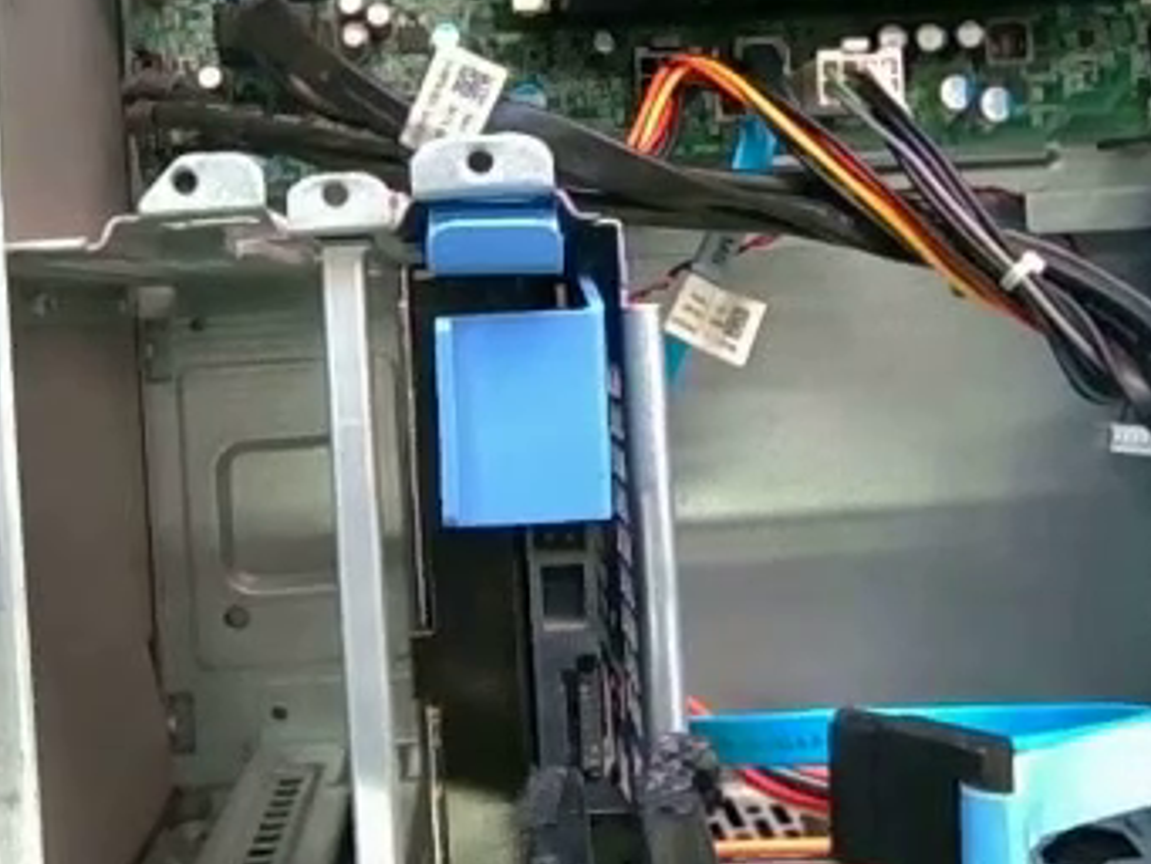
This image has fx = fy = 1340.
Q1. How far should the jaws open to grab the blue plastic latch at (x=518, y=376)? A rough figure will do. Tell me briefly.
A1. Just about 21 millimetres.

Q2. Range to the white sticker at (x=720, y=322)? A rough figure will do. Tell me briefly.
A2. Roughly 265 millimetres.

